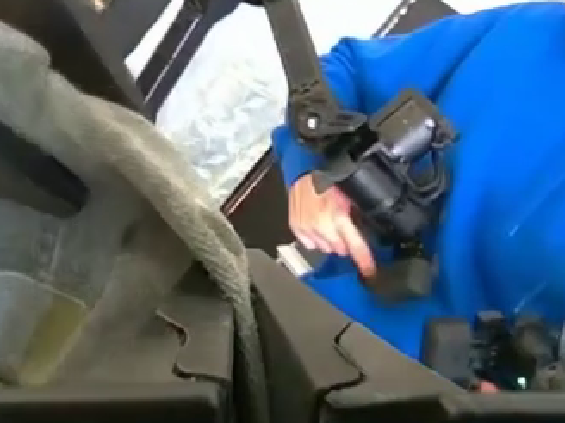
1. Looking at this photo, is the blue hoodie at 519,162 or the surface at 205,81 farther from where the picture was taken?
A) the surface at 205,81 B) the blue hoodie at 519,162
A
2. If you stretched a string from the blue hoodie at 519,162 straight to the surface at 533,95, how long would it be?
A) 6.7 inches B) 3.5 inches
B
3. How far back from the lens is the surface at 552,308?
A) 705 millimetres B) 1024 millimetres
A
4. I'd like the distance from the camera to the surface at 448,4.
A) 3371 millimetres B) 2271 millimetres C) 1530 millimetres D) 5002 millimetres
B
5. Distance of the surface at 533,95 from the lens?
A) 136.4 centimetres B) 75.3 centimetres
B
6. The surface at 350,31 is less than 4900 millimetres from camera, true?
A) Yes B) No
A
